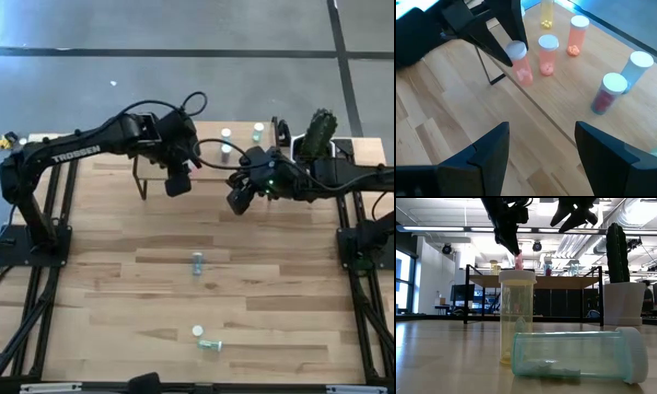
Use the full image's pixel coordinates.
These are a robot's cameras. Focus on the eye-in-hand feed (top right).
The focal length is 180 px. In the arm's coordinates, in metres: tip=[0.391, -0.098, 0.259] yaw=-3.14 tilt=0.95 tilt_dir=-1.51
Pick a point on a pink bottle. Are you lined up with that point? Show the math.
Pink bottle: pixel (522, 68)
Going straight down, the gripper lands at: (545, 185)
Error right in the picture ~ -0.026 m
Error up in the picture ~ 0.118 m
Picture right, in the arm's axes = (cos(yaw), sin(yaw)) = (cos(-3.14), sin(-3.14)) = (-1.000, -0.002)
Picture up, in the arm's axes = (-sin(yaw), cos(yaw)) = (0.002, -1.000)
Move = error right * picture right + error up * picture up = -0.026 * (-1.000, -0.002) + 0.118 * (0.002, -1.000) = (0.026, -0.118) m
Goal = tip + move = (0.391, -0.098) + (0.026, -0.118) = (0.417, -0.216) m
Length of the move = sqrt(0.026**2 + (-0.118)**2) = 0.121 m
Lined up (within 0.02 m)? 0.121 >= 0.02, so no
